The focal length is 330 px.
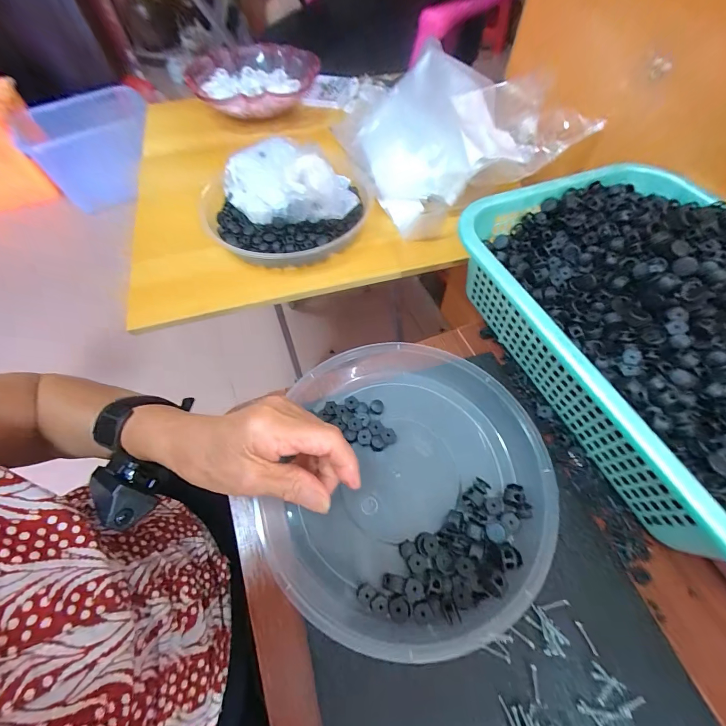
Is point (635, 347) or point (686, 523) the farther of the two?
point (635, 347)

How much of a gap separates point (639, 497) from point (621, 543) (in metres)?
0.05

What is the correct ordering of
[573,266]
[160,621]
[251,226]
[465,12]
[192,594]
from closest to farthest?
[160,621]
[192,594]
[573,266]
[251,226]
[465,12]

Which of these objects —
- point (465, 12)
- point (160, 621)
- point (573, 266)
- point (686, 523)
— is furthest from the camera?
point (465, 12)

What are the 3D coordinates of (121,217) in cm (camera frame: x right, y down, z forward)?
(-94.8, -57.4, 128.3)

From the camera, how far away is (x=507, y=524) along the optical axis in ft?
0.87

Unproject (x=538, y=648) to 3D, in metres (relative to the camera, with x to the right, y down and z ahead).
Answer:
(0.125, 0.204, 0.233)

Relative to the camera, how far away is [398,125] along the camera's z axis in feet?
1.77

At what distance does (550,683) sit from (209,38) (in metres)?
2.67

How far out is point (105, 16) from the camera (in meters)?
1.74

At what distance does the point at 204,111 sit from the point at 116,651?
821 millimetres

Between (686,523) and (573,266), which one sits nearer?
(686,523)

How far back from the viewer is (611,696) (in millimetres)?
219

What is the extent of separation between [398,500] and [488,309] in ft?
0.74

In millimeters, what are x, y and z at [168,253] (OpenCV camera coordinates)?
(-269, -150, 449)

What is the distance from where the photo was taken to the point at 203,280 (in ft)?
1.40

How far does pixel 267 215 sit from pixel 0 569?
1.348 ft

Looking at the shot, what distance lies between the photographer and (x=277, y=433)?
0.20 meters

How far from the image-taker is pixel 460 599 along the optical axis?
0.780 ft

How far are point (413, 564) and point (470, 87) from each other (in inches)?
23.60

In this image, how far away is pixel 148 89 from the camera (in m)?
1.48

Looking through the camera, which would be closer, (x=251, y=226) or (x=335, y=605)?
(x=335, y=605)

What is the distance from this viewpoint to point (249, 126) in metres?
0.62
